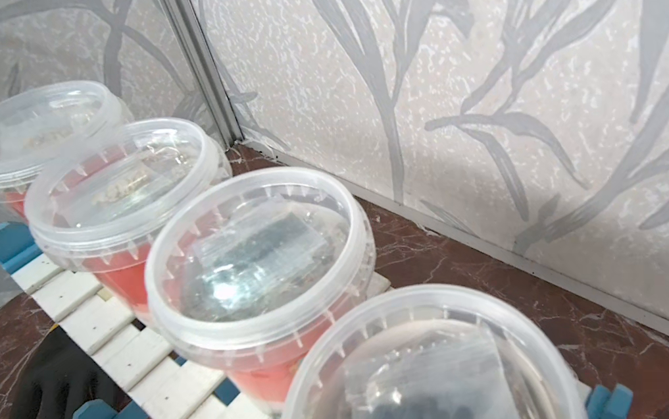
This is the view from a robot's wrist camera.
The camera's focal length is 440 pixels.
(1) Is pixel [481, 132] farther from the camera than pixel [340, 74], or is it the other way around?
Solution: pixel [340, 74]
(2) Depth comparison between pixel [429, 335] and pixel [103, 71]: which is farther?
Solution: pixel [103, 71]
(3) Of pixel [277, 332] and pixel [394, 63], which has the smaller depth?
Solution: pixel [277, 332]
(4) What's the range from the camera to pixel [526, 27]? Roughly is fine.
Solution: about 41 centimetres
